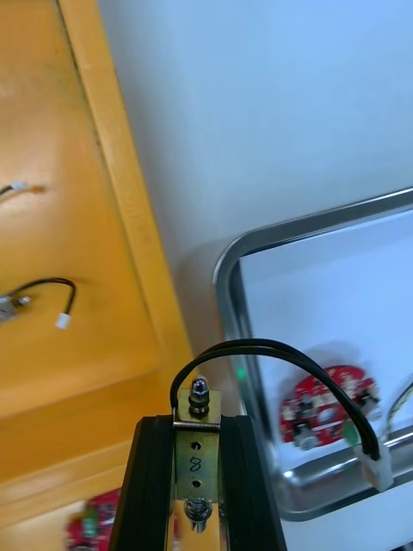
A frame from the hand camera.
measured depth of the spot at pixel 391,504: 344 mm
the spot at pixel 334,298 rearward offset from the spot at pixel 279,90: 39 mm
the spot at pixel 111,275 depth estimate: 245 mm
range to the spot at pixel 210,178: 245 mm
3D distance between the spot at pixel 225,368 and the spot at pixel 279,90: 216 mm
